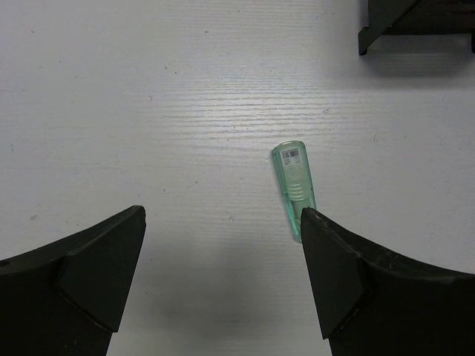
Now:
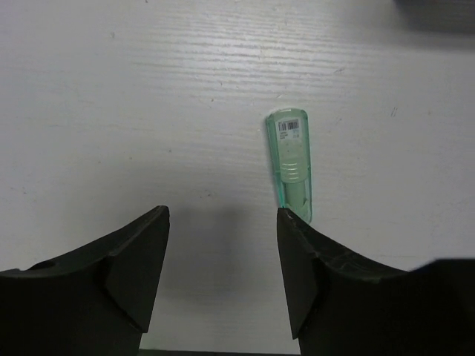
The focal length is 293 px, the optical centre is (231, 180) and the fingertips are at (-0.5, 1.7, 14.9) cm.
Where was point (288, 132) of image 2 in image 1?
[291, 159]
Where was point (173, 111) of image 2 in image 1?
[197, 151]
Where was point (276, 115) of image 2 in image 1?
[280, 146]
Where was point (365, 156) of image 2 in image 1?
[358, 175]
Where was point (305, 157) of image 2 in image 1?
[307, 178]
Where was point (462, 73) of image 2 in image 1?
[424, 105]
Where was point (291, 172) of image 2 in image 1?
[297, 191]
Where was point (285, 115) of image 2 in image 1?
[287, 146]
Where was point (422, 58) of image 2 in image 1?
[391, 96]
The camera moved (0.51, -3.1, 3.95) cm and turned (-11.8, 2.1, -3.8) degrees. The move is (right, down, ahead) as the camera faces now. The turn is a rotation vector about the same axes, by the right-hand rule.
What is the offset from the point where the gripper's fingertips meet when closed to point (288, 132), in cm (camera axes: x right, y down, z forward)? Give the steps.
In image 1: (291, 159)
Lens distortion: small
Corrected for the turn = (291, 159) rotated by (11.8, -2.1, 3.8) degrees = (285, 101)
Disparity in y = 101 - 132 = -31 px
Pixels from centre = 101 - 180 = -79 px
Depth = (focal length * move down - pixels from centre * move ahead) / disparity = (293 * (-3.1) - (-79) * 3.95) / (-31) = (-908.3 - (-312.05)) / (-31) = -596.25 / (-31) = 19.2 cm
Right of the camera = (x - centre x) * depth / focal length = (288 - 231) * 19.2 / 293 = 3.7 cm
Down from the camera = (y - centre y) * depth / focal length = (132 - 180) * 19.2 / 293 = -3.1 cm
From the fingertips = (right, down, depth) - fingertips = (3.7, -3.1, 19.2) - (-0.5, 1.7, 14.9) = (4.2, -4.8, 4.3) cm
Between the fingers? no
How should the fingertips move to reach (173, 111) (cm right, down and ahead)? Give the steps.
In image 1: (197, 151)
Lens distortion: small
Corrected for the turn = (197, 151) rotated by (11.8, -2.1, 3.8) degrees = (188, 85)
Disparity in y = 85 - 111 = -26 px
Pixels from centre = 85 - 180 = -95 px
Depth = (focal length * move down - pixels from centre * move ahead) / disparity = (293 * (-3.1) - (-95) * 3.95) / (-26) = (-908.3 - (-375.25)) / (-26) = -533.05 / (-26) = 20.5 cm
Right of the camera = (x - centre x) * depth / focal length = (173 - 231) * 20.5 / 293 = -4.1 cm
Down from the camera = (y - centre y) * depth / focal length = (111 - 180) * 20.5 / 293 = -4.8 cm
From the fingertips = (right, down, depth) - fingertips = (-4.1, -4.8, 20.5) - (-0.5, 1.7, 14.9) = (-3.6, -6.5, 5.6) cm
Between the fingers? no
